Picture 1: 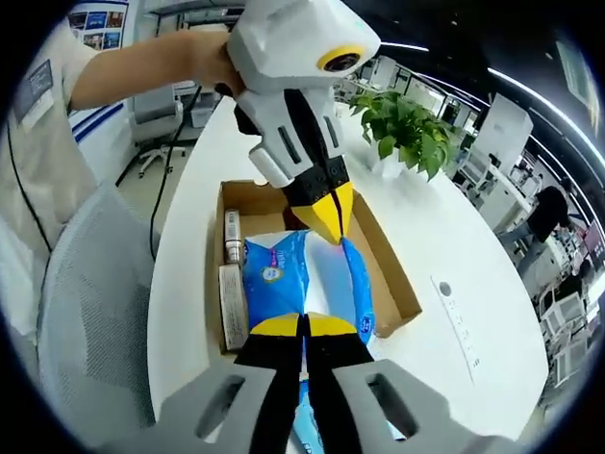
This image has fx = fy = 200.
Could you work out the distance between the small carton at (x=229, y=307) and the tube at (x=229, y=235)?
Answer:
Approx. 6 inches
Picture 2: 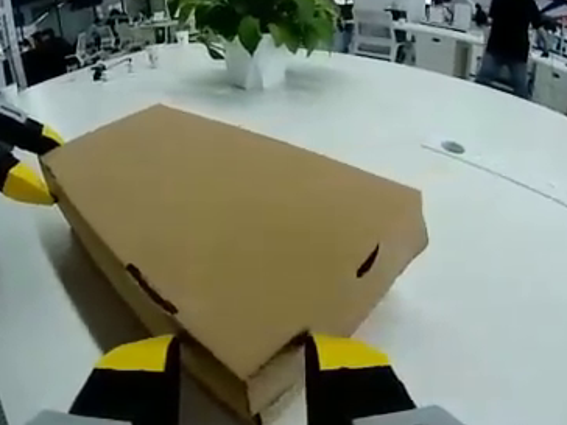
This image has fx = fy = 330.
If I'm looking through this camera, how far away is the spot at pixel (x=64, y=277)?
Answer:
Approx. 10 inches
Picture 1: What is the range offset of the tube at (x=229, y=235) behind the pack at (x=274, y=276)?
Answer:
Approx. 8 inches
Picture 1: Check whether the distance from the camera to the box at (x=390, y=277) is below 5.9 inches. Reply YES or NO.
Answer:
NO
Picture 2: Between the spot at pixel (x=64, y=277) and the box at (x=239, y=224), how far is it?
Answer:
Approx. 8 inches
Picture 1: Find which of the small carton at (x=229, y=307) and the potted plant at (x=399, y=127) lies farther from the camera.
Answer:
The potted plant
